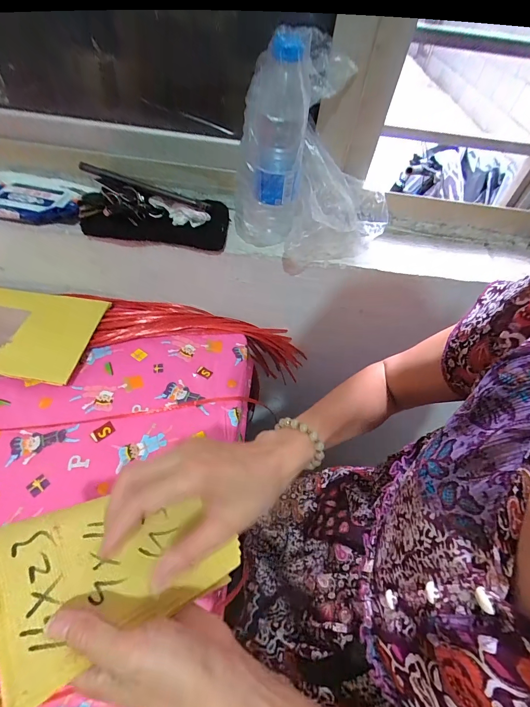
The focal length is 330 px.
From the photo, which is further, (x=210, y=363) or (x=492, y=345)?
(x=210, y=363)

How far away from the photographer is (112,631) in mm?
199

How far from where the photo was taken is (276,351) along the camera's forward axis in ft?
2.002

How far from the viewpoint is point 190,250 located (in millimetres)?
483

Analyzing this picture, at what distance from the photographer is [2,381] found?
46.3cm

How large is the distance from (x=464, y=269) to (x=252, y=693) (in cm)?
57.1

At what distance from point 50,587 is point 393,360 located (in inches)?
14.99

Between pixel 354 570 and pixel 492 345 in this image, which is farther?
pixel 354 570

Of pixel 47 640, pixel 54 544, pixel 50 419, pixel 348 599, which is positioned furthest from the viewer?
pixel 50 419

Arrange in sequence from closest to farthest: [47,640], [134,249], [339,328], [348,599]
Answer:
1. [47,640]
2. [348,599]
3. [134,249]
4. [339,328]

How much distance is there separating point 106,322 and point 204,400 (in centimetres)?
21.0

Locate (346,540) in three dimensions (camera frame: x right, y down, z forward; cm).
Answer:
(9.7, 22.3, 39.4)

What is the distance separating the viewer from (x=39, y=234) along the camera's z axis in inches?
19.17

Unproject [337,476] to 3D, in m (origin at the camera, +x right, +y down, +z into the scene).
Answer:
(0.111, 0.188, 0.506)

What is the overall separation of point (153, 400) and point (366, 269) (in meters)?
0.363

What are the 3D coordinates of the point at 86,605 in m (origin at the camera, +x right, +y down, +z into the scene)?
(-0.121, 0.170, 0.223)

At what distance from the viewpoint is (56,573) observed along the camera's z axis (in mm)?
225

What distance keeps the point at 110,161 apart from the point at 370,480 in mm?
606

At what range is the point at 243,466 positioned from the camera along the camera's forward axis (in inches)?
9.97

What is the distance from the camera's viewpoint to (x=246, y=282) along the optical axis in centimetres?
51.8

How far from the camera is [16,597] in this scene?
20.9cm

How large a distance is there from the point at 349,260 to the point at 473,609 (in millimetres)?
410

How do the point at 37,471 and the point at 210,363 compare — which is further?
the point at 210,363
